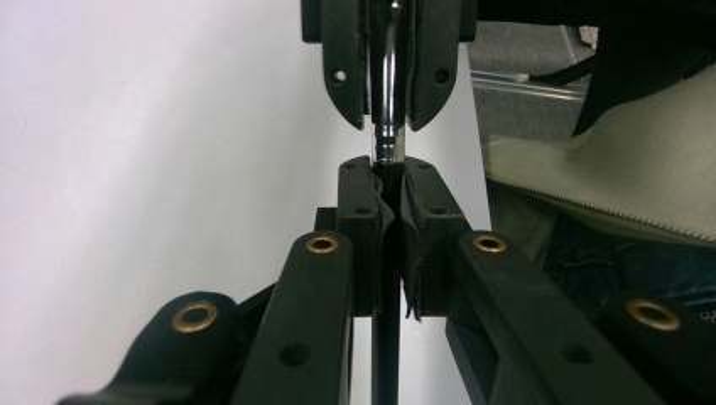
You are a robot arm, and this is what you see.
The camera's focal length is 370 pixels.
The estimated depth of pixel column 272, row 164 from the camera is 21.0 centimetres.
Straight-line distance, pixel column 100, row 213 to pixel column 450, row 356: 18.4 centimetres.
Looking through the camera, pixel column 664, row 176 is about 19.8 centimetres away.
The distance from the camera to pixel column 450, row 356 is 15.6 centimetres.
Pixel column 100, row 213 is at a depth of 18.6 centimetres.
